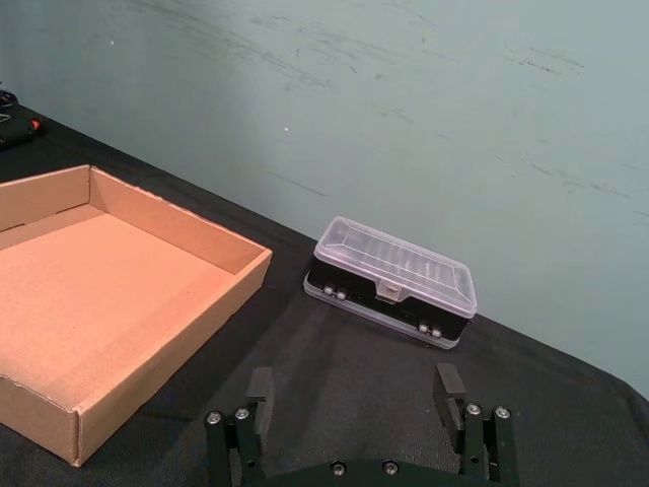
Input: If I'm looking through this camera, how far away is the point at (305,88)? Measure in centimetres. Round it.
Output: 69 cm
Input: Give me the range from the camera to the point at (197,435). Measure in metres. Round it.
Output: 0.23 m
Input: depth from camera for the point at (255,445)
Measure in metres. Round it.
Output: 0.12 m
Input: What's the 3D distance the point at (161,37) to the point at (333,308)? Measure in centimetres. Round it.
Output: 66 cm
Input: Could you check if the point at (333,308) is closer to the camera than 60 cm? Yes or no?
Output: yes
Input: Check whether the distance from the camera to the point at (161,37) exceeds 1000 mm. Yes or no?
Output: no
